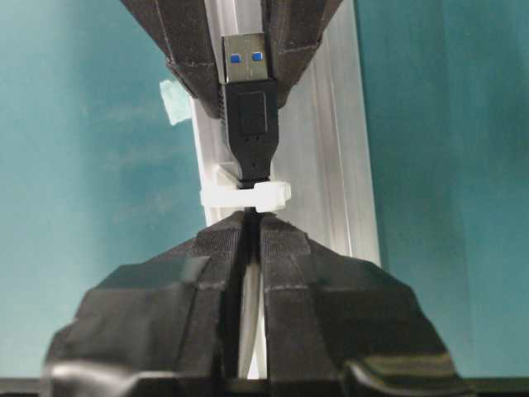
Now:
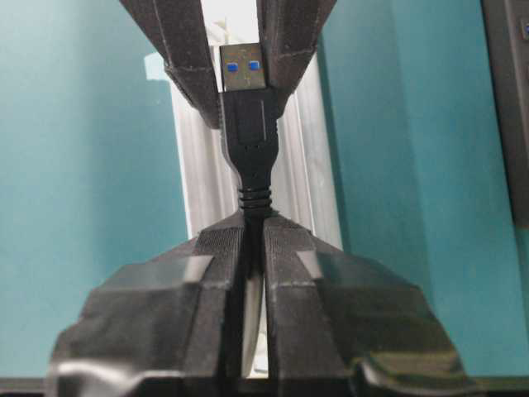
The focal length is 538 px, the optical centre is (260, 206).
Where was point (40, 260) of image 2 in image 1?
[12, 93]
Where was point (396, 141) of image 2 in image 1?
out of view
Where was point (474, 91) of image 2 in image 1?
out of view
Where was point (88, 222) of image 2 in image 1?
[65, 50]
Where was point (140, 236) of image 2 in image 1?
[125, 67]
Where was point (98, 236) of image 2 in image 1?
[77, 65]
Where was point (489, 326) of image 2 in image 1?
[511, 173]
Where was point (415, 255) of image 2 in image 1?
[436, 94]
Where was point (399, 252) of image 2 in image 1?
[419, 91]
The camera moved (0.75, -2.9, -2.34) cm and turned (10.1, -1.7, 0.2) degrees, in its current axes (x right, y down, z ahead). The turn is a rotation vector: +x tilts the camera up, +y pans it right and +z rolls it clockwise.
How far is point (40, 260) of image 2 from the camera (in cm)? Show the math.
Same point in image 1: (12, 93)
Lens distortion: small
Corrected for the turn = (12, 93) rotated by (-10.1, 1.7, -0.2) degrees = (36, 191)
Parallax in y = 191 − 260 = -69 px
Pixels from centre = 191 − 206 = -15 px
Depth = (focal length × move down − pixels from centre × move ahead) / parallax = (538 × (-2.9) − (-15) × (-2.34)) / (-69) = (-1560.2 − 35.1) / (-69) = -1595.3 / (-69) = 23.1 cm
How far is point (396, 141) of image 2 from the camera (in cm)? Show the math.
Same point in image 1: out of view, so can't triangulate
Estimated depth ≈ 24.5 cm
